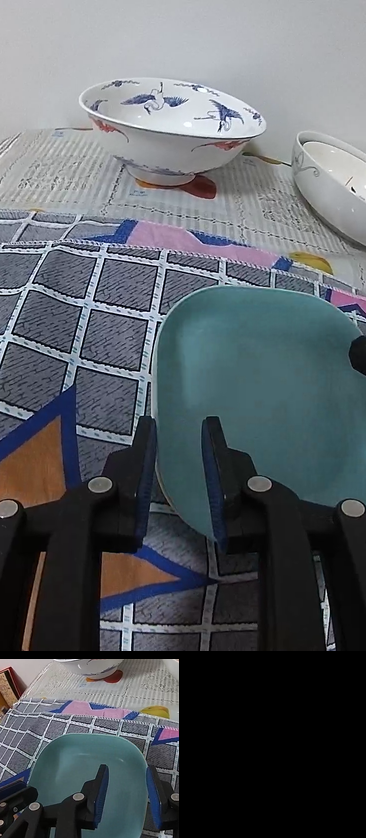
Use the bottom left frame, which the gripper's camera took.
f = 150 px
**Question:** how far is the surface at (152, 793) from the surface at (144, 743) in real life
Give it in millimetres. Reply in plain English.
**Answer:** The surface at (152, 793) lies at a distance from the surface at (144, 743) of about 110 millimetres.

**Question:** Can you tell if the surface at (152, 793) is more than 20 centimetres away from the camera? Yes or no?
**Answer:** No.

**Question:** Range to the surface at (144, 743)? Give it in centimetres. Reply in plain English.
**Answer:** Looking through the camera, the surface at (144, 743) is about 18.4 centimetres away.

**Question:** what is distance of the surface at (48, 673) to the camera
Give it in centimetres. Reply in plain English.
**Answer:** From the viewpoint of this photo, the surface at (48, 673) is 38.0 centimetres away.

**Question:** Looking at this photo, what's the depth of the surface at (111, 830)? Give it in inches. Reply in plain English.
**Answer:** From the lens, the surface at (111, 830) is about 5.7 inches away.

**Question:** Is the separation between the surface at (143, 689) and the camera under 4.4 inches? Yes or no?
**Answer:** No.

